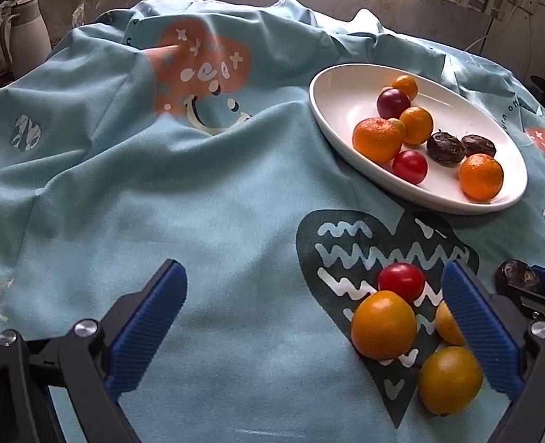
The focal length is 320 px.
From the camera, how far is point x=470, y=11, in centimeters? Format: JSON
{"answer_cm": 83.5}
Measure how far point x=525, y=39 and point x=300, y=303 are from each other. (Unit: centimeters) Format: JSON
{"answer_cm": 143.3}
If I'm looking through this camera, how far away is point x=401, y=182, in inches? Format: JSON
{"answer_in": 8.7}
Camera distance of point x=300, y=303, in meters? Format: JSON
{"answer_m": 0.194}
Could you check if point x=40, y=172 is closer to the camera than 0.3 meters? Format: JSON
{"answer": true}
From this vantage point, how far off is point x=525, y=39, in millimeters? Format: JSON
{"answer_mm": 854}
